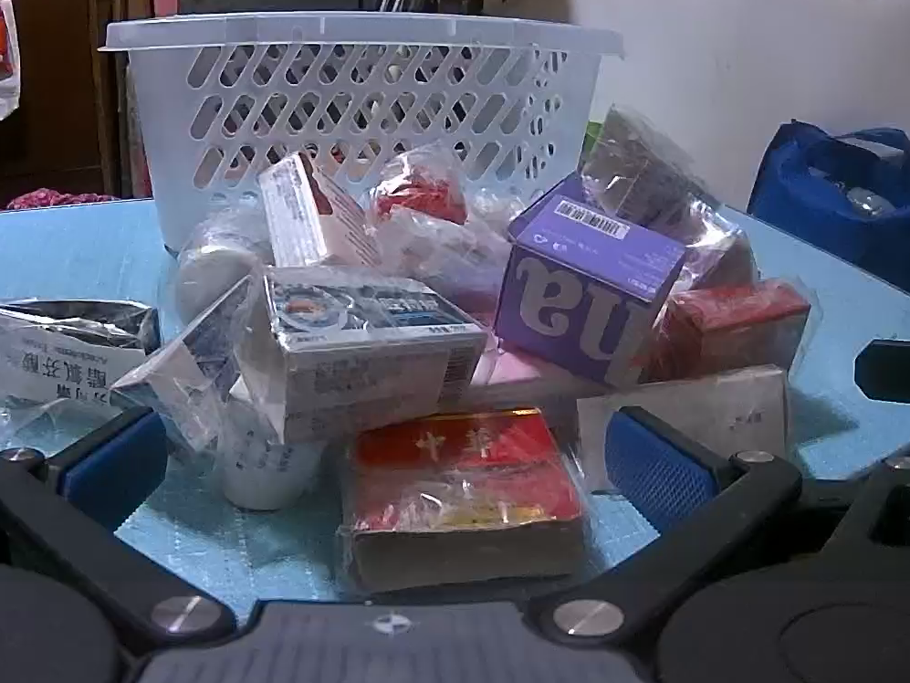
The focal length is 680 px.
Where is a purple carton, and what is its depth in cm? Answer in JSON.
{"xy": [587, 300], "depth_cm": 20.0}
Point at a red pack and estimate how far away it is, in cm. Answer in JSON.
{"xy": [464, 501], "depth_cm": 16.2}
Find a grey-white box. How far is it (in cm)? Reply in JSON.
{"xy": [368, 351], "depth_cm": 17.0}
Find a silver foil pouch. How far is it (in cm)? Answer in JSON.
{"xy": [67, 351], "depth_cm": 20.2}
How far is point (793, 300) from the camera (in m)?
0.225
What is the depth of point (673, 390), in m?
0.200
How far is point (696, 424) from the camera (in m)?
0.195
